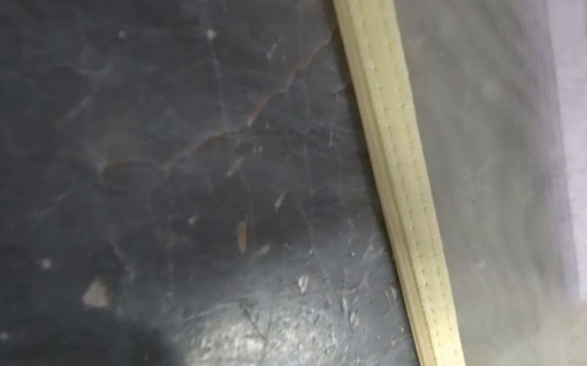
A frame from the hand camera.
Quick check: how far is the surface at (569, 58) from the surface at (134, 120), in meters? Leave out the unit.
0.106

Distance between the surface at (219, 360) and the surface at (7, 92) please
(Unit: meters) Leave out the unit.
0.066

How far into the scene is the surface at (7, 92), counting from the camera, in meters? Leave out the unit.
0.085

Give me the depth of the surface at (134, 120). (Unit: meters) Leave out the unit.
0.092

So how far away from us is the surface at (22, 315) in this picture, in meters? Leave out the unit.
0.090

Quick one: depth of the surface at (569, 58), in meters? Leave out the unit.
0.105

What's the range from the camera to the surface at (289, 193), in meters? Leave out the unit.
0.107

